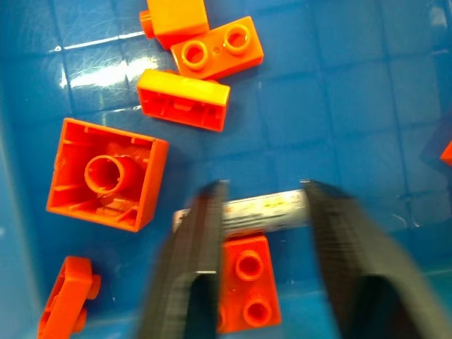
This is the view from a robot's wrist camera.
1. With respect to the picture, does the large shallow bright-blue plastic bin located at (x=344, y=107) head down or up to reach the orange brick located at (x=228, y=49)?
up
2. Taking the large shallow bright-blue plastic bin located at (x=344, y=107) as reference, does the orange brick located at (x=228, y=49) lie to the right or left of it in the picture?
left
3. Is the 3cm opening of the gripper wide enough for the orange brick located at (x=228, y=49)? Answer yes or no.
yes
